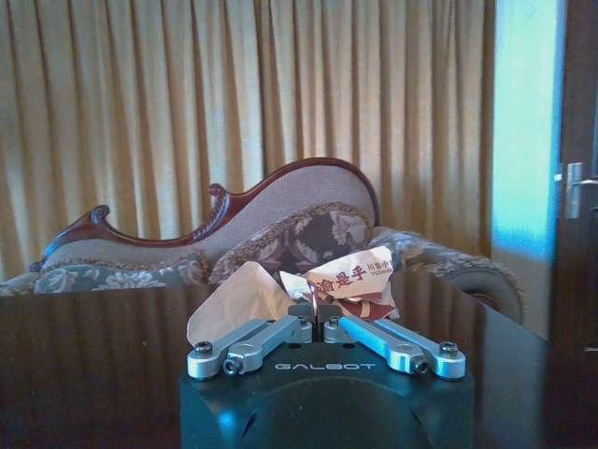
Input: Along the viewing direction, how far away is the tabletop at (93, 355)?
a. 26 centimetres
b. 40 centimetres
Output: b
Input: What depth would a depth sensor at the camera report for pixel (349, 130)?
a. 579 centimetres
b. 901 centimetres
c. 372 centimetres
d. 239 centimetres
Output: d
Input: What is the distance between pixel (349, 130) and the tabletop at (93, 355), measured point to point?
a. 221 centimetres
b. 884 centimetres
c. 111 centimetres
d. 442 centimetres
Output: a
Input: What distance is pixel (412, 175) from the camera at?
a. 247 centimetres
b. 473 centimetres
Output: a
